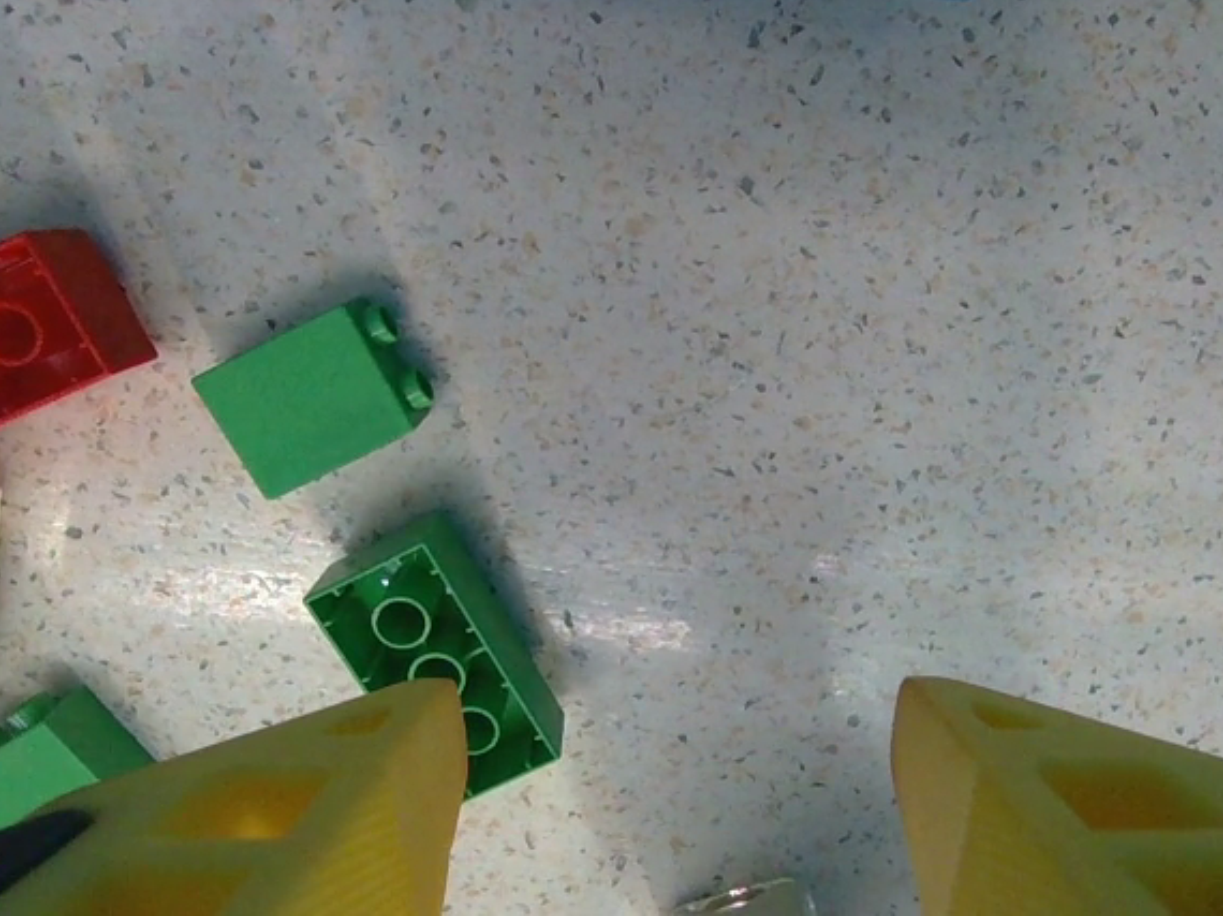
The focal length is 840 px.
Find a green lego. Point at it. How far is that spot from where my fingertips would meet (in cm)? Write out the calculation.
Where the fingertips would meet: pixel (678, 721), depth ~ 9.3 cm
Green lego: pixel (322, 395), depth ~ 18.1 cm
Forward = object depth - fingertip depth = 18.1 - 9.3 = 8.8 cm
Right of the fingertips ~ -7.6 cm
Down from the fingertips ~ -3.8 cm
Total distance = sqrt(forward**2 + right**2 + down**2) = sqrt(8.8**2 + (-7.6)**2 + (-3.8)**2) = 12.2 cm
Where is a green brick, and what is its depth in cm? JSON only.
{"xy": [59, 743], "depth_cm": 20.0}
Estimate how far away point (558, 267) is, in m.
0.193
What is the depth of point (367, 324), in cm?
18.2
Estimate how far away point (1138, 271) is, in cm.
20.1
